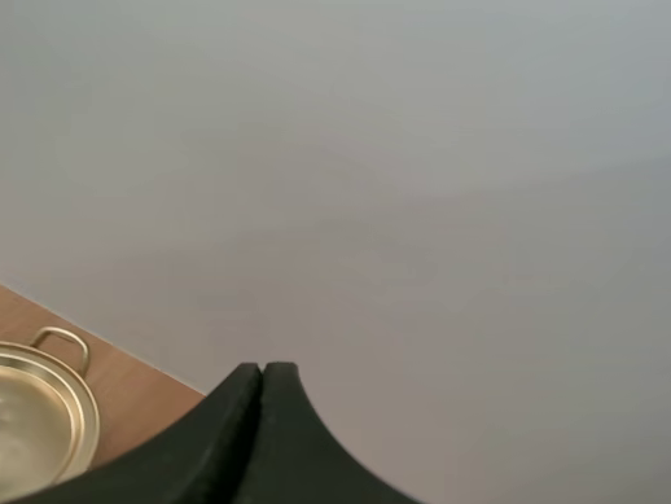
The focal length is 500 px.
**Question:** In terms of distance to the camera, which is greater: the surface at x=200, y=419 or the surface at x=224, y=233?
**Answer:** The surface at x=224, y=233.

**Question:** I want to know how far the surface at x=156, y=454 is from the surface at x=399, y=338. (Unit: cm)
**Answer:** Roughly 40.7 cm.

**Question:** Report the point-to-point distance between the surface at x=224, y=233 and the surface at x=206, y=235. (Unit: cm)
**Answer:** Roughly 1.9 cm.

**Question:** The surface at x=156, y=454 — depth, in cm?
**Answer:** Roughly 6.9 cm.

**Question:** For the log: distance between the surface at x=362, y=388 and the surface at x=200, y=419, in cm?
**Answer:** Roughly 42.8 cm.

